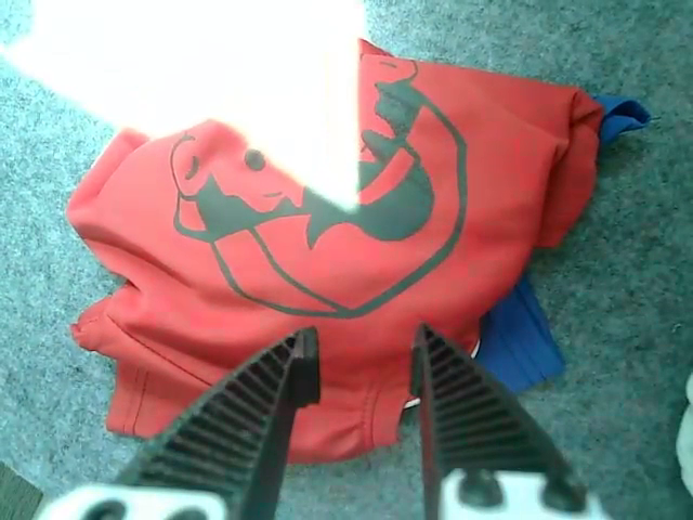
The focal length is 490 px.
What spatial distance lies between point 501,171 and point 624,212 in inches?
3.12

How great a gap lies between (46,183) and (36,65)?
0.070 meters

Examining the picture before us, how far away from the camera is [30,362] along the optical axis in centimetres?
29.1

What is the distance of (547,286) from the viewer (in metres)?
0.245

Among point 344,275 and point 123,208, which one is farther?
point 123,208

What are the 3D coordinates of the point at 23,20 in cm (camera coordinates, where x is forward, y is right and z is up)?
(28.8, -19.1, 14.3)

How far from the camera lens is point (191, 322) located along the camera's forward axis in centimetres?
21.7

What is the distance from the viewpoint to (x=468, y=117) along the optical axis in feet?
0.684

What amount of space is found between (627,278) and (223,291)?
19.2 cm

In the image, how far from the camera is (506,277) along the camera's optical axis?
202mm

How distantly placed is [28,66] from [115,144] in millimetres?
85

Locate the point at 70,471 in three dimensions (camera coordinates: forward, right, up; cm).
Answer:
(28.8, -16.1, -12.4)

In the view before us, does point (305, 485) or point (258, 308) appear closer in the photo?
point (258, 308)

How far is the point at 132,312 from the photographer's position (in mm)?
226

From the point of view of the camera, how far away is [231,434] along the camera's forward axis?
92 mm

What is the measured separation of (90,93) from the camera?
0.281 m

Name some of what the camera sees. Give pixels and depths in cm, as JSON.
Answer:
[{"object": "blue shirt", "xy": [524, 347], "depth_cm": 23.8}, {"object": "red shirt", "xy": [324, 238], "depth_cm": 20.7}]
